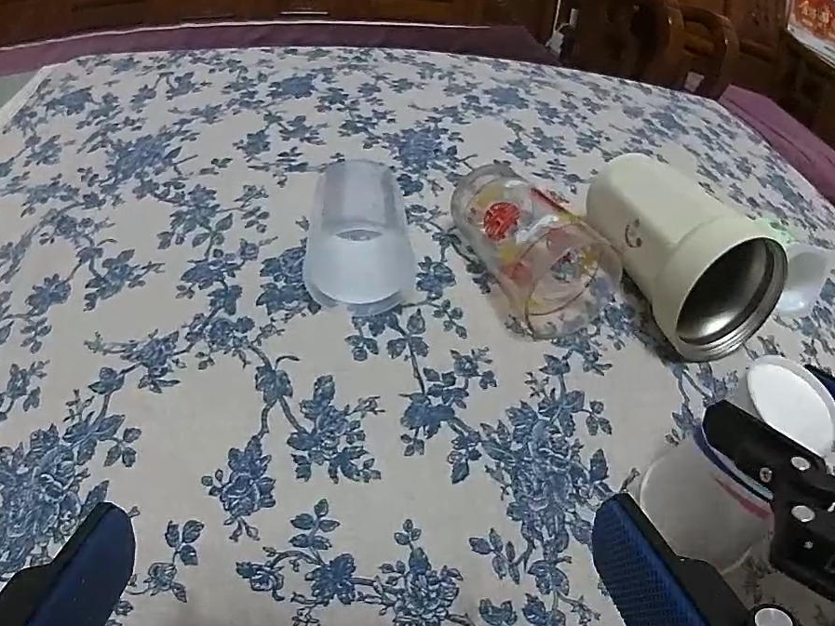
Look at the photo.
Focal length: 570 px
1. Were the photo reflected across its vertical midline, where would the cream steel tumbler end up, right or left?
left
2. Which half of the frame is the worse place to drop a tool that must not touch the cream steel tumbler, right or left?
right
